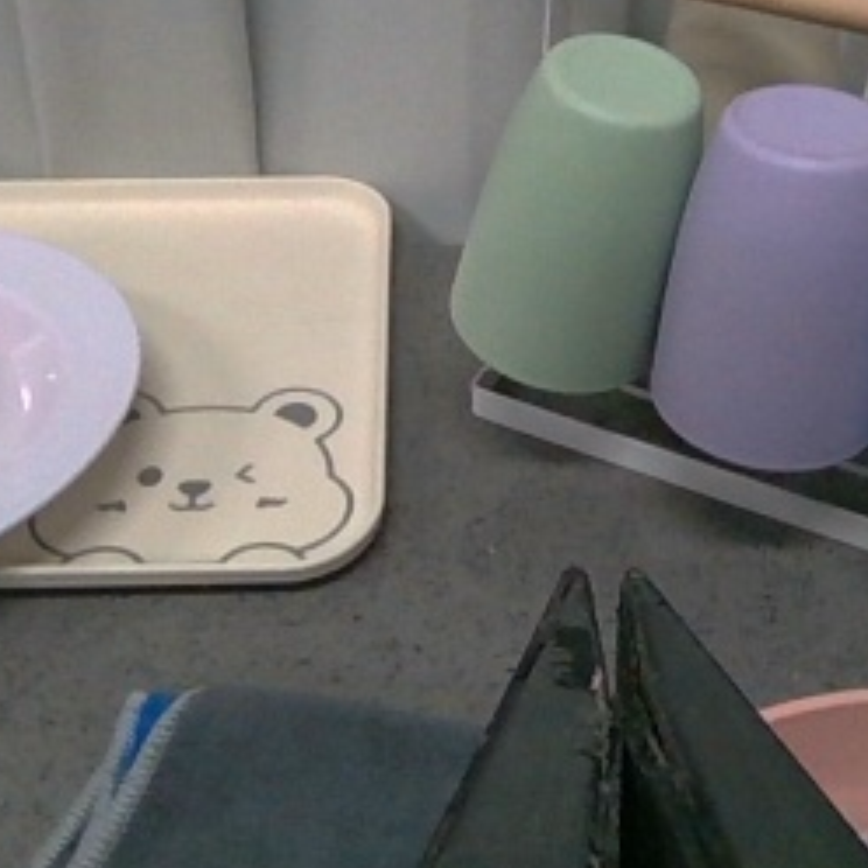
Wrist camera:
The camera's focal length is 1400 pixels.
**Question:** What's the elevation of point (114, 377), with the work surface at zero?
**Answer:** Its height is 1.3 inches.

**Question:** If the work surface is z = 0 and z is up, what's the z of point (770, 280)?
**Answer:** It's 4.8 inches up.

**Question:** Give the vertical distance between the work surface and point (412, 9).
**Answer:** It's 4.6 inches up.

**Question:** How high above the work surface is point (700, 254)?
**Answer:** It's 4.8 inches up.

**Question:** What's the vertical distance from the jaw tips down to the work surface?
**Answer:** I'd estimate 10.6 inches.

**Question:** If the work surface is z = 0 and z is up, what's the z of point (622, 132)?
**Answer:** It's 6.0 inches up.

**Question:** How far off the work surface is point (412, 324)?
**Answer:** It's 0.0 inches up.

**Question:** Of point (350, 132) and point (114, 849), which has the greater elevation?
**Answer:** It's point (350, 132).

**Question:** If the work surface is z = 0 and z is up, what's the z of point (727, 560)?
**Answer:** Its height is 0.0 inches.

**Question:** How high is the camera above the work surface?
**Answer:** The camera is at 13.5 inches.

